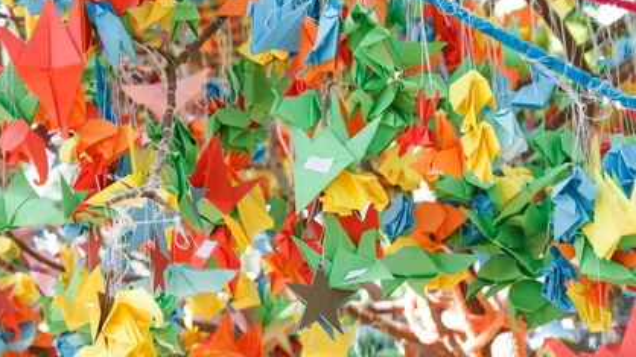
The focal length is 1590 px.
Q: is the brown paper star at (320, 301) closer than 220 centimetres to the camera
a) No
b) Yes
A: b)
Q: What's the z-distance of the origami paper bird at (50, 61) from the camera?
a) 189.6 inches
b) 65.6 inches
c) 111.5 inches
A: b)
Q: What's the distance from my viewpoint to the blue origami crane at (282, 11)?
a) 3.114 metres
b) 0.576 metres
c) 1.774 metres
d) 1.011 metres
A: c)
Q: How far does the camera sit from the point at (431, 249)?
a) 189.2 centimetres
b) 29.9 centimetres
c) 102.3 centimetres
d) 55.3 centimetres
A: a)
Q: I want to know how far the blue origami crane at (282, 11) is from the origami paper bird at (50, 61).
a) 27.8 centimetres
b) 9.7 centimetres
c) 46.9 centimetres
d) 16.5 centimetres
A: a)
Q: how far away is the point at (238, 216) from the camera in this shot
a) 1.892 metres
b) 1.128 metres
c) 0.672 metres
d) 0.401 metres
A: a)
